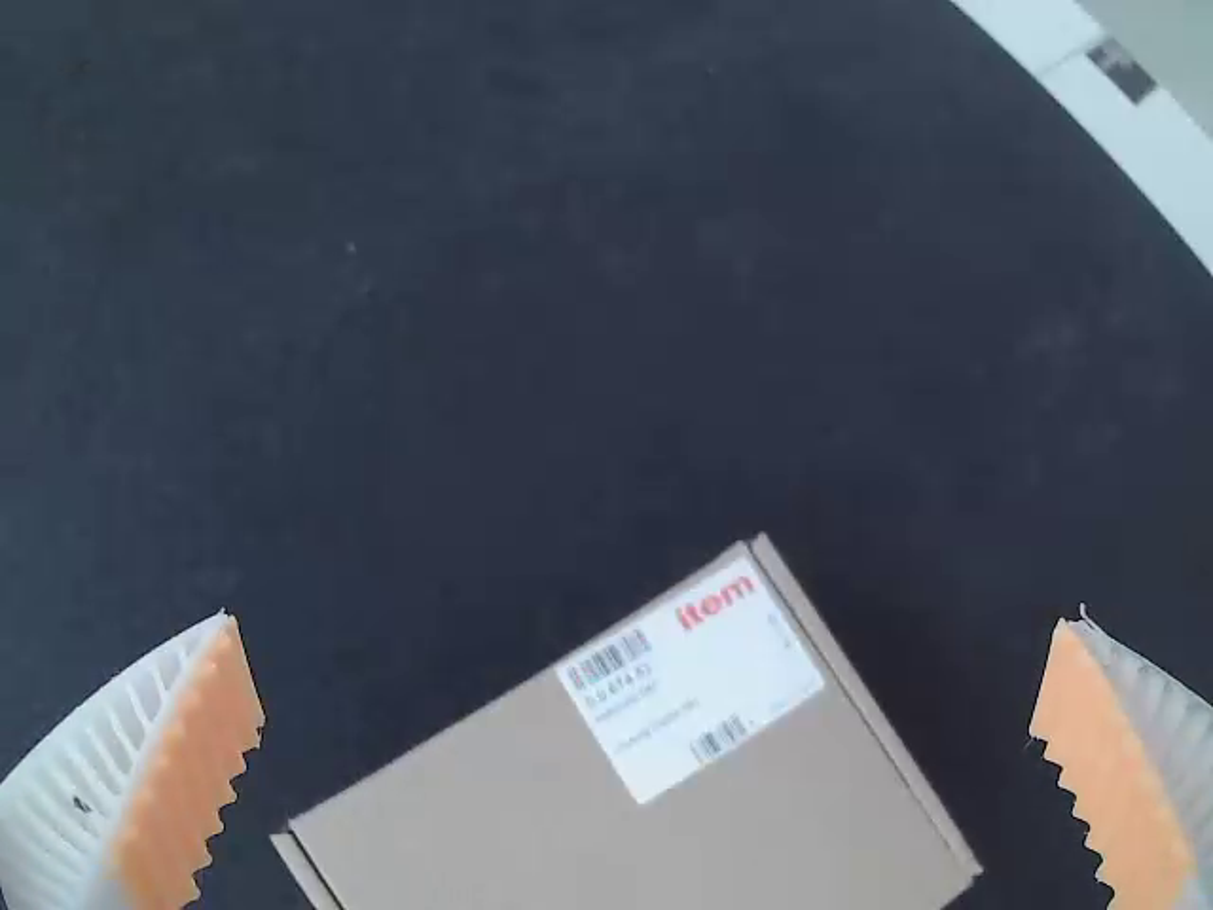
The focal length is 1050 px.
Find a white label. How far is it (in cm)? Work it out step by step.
Pixel: (671, 691)
Opposite edges: (596, 736), (787, 620)
Size in pixels = sqrt((787 - 596)^2 + (736 - 620)^2) = 223 px
Physical size: about 6.3 cm
Distance from the camera = focal length * physical size / size in pixels = 1050 * 6.3 / 223 = 29.7 cm
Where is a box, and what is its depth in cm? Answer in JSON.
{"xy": [706, 759], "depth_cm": 27.2}
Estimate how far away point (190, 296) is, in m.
0.402
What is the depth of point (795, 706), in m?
0.281
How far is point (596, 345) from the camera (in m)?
0.425
